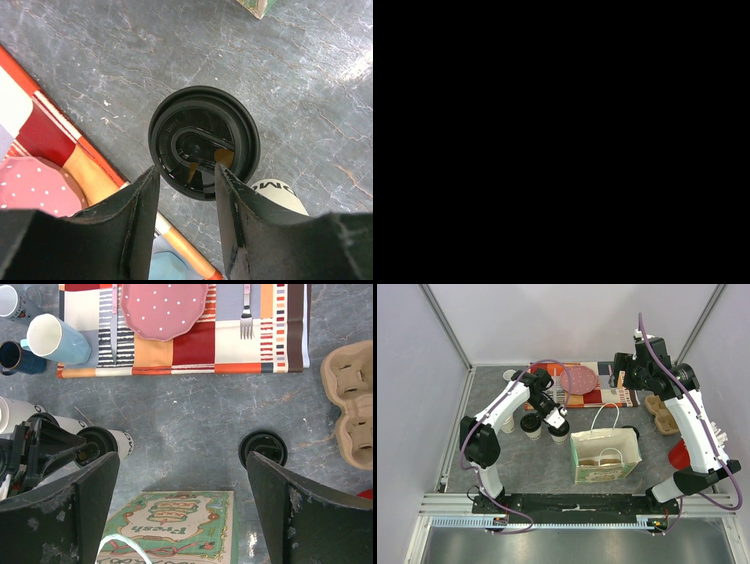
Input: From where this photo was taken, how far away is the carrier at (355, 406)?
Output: around 15.0 inches
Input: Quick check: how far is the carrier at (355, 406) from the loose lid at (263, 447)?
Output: around 6.5 inches
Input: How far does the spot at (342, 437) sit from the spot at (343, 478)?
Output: around 4.1 inches
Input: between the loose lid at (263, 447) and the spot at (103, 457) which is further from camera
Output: the loose lid at (263, 447)
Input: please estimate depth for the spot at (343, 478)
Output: around 17.1 inches
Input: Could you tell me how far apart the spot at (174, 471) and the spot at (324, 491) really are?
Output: around 17.2 inches
